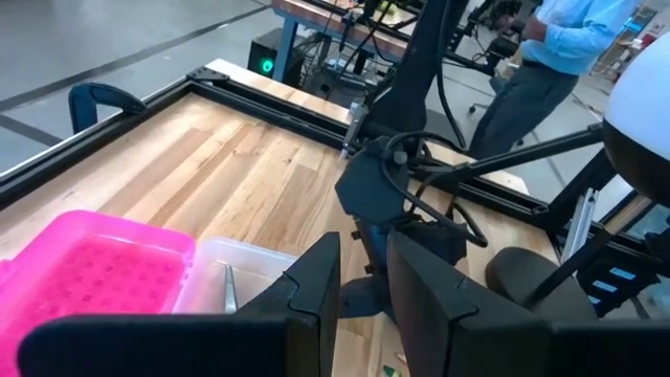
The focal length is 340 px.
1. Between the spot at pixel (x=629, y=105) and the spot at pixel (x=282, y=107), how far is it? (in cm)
Roughly 52.3 cm
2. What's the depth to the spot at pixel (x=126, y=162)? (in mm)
Roughly 449 mm
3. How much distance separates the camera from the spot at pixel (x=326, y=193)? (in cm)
Roughly 53.2 cm
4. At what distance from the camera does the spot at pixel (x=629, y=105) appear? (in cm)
Roughly 31.1 cm
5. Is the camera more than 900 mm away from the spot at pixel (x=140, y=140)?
No
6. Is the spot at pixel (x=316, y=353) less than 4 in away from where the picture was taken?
Yes
